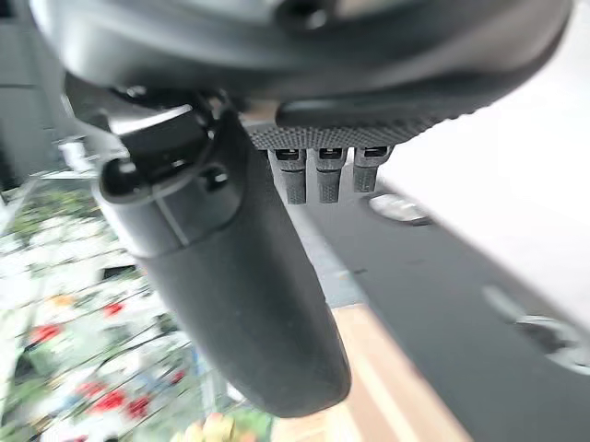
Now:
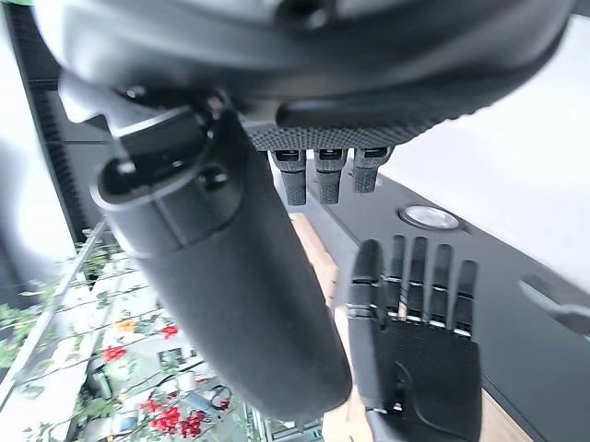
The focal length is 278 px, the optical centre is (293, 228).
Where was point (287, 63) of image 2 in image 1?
on the gripper
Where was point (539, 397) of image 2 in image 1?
[501, 429]
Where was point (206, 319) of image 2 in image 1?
on the gripper
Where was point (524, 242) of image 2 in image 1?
[489, 243]
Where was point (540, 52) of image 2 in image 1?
on the gripper
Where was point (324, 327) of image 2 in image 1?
on the gripper
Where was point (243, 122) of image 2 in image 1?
on the gripper
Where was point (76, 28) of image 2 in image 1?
on the gripper
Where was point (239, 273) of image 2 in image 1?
on the gripper
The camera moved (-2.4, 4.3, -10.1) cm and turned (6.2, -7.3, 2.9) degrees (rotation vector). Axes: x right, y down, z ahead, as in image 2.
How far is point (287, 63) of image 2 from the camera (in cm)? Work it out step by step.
Same point in image 1: it moves with the camera, so can't triangulate
Estimated depth ≈ 4.6 cm
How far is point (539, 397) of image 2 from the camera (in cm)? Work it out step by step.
Same point in image 1: (501, 429)
Lens distortion: small
Corrected for the turn = (501, 429) rotated by (-6.2, 7.3, -2.9) degrees = (601, 495)
Parallax in y = 495 - 397 = 98 px
Pixels from centre = 495 - 228 = 267 px
Depth = (focal length × move down - pixels from centre × move ahead) / parallax = (278 × 4.3 - 267 × (-10.1)) / 98 = (1195.4 - (-2696.7)) / 98 = 3892.1 / 98 = 39.7 cm
